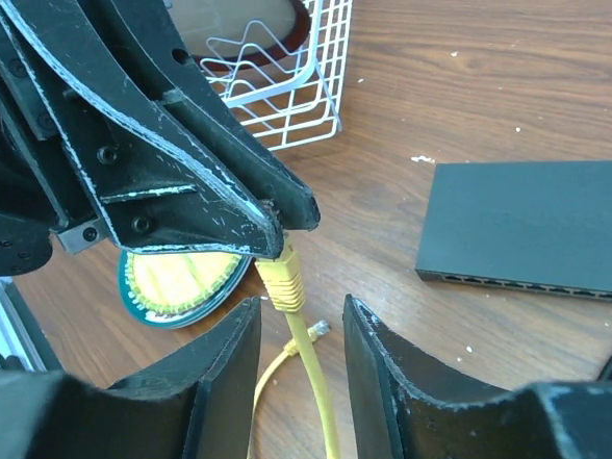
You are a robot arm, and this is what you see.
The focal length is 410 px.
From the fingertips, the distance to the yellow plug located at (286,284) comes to 0.5 inches.
